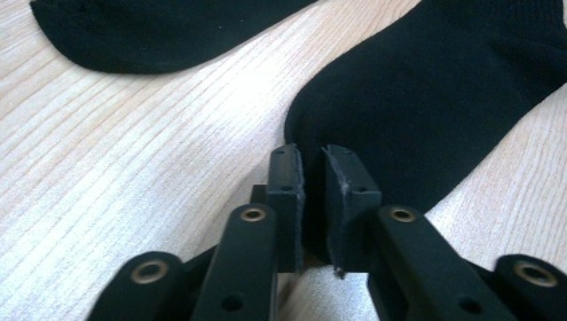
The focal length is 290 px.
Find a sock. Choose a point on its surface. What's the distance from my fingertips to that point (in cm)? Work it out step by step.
Where the fingertips would meet: at (309, 177), depth ≈ 11.2 cm
Sock: at (417, 100), depth ≈ 12.1 cm
Ahead = object depth - fingertip depth = 12.1 - 11.2 = 0.9 cm
Right of the fingertips ≈ 4.6 cm
Down from the fingertips ≈ -3.1 cm
Total distance = √(ahead² + right² + down²) = √(0.9² + 4.6² + (-3.1)²) = 5.6 cm
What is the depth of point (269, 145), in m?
0.12
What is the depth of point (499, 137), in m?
0.13
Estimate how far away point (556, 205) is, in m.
0.12
